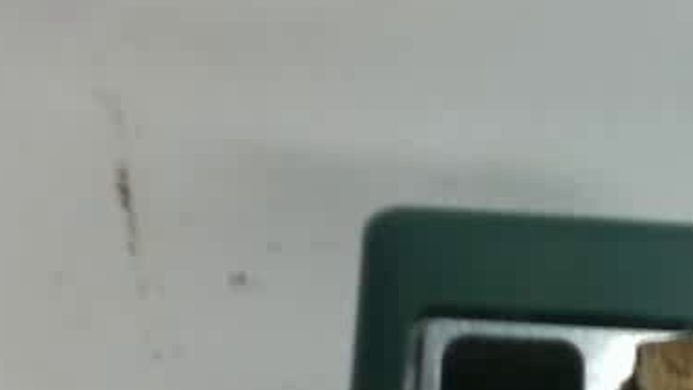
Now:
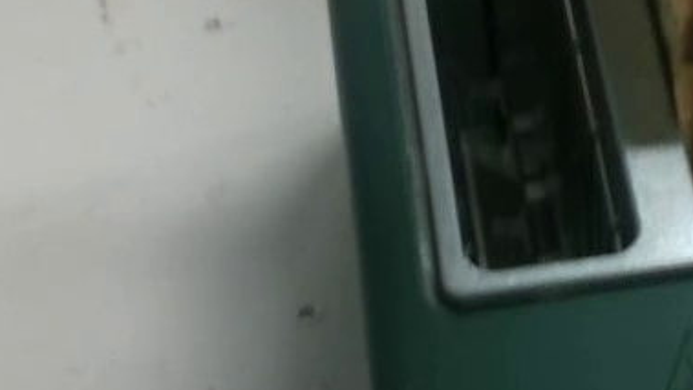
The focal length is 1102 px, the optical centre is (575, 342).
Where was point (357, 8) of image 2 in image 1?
out of view
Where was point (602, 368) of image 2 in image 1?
out of view
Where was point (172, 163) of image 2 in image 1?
out of view
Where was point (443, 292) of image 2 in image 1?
out of view
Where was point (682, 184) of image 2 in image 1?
out of view
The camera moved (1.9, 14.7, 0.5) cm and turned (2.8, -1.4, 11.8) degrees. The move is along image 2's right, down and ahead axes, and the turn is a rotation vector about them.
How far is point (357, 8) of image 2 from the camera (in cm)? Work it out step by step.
In image 1: out of view, so can't triangulate
Depth by eye ≈ 24.2 cm
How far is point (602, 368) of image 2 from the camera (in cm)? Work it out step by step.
In image 1: out of view, so can't triangulate
Depth by eye ≈ 20.4 cm
